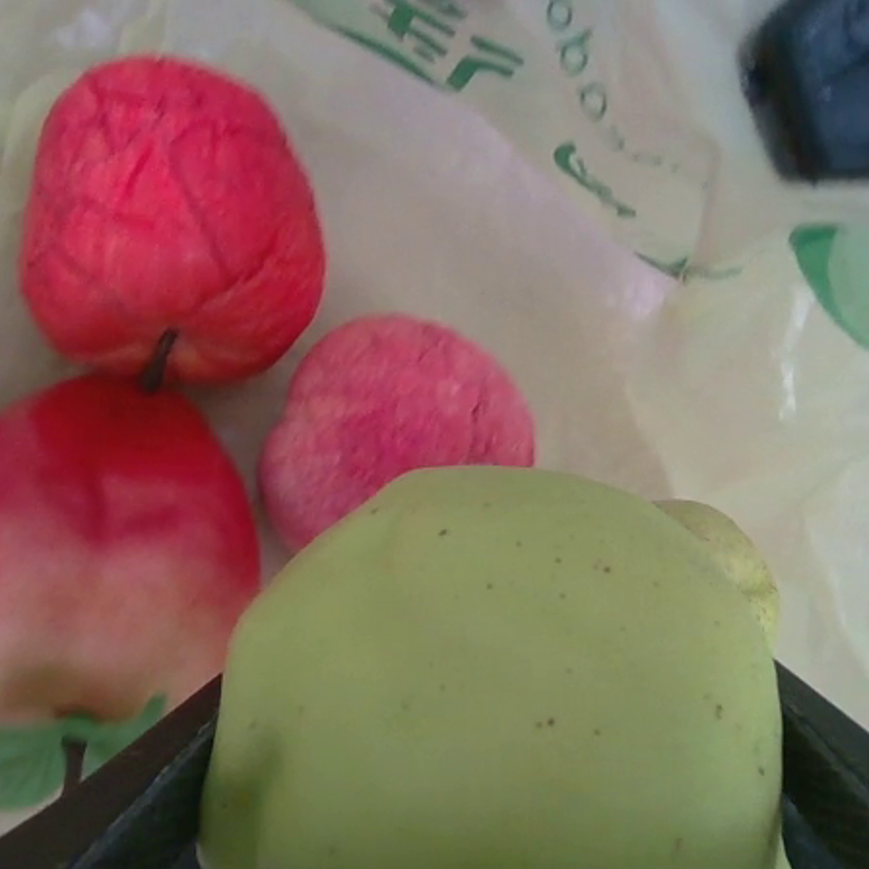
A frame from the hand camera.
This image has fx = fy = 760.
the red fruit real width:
56 millimetres
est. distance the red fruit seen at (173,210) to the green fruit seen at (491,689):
113 millimetres
